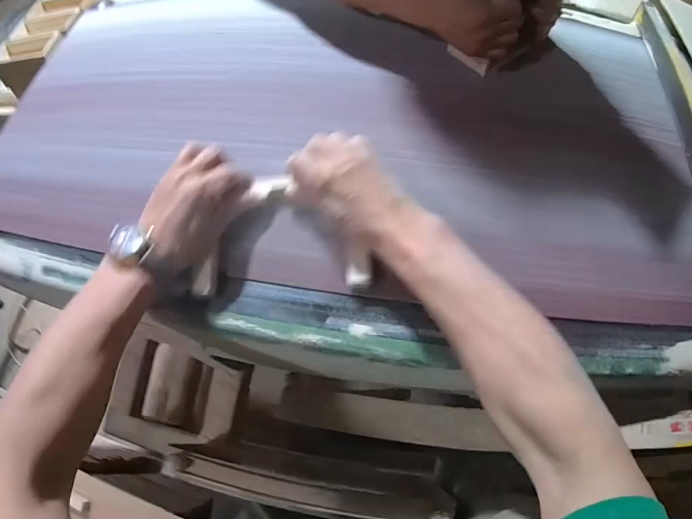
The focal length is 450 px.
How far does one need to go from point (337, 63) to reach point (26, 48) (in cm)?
115.8

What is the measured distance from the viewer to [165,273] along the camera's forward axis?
0.356 m

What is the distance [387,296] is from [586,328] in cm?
18.8

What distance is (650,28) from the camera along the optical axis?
0.477m

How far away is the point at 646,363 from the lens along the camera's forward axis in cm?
34.5

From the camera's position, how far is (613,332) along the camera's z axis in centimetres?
35.7

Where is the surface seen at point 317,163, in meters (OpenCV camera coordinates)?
(-0.024, -0.080, 0.364)

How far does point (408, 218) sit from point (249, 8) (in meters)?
0.438

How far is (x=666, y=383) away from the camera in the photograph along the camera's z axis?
345 millimetres

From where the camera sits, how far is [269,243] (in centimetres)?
41.6

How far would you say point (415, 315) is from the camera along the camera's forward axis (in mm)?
382

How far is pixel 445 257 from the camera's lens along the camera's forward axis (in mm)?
317

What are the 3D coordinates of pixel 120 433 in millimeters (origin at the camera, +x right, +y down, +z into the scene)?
(-413, 328, 697)

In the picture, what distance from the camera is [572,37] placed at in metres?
0.515

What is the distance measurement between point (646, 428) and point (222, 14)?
2.483ft

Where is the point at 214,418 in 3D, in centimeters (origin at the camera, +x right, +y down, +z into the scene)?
(-22.4, 27.4, 70.2)
